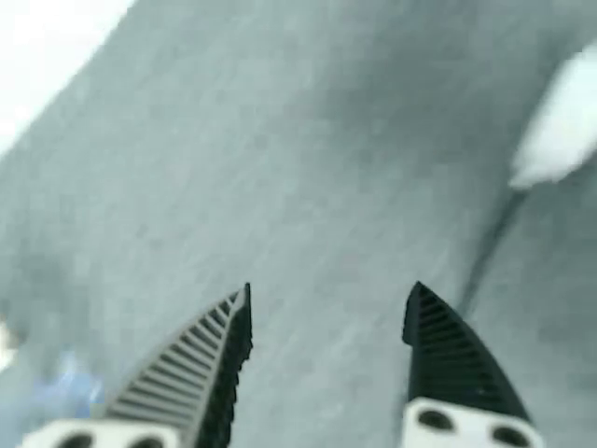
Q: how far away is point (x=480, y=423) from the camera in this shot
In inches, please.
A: Approx. 2.9 inches.
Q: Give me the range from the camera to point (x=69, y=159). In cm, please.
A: Approx. 29.8 centimetres.
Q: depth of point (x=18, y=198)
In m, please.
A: Approx. 0.319 metres.
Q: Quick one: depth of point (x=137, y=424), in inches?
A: Approx. 2.9 inches.
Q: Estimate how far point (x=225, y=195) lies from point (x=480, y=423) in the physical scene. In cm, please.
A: Approx. 19.6 centimetres.
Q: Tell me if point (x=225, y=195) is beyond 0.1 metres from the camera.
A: Yep.
